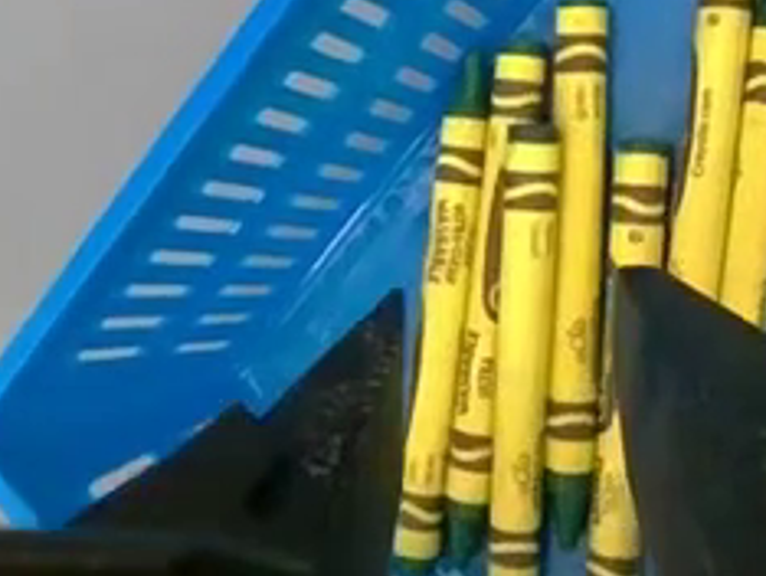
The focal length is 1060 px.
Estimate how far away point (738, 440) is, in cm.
7.3
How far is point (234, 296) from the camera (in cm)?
18.7
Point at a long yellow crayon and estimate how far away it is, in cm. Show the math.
Pixel: (584, 14)
Edge pixels: (569, 545), (583, 2)
Size in pixels = sqrt((583 - 569)^2 + (545 - 2)^2) = 543 px
True size ≈ 9.0 cm
Distance = focal length * true size / size in pixels = 1060 * 9.0 / 543 = 17.6 cm
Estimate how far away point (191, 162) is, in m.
0.151
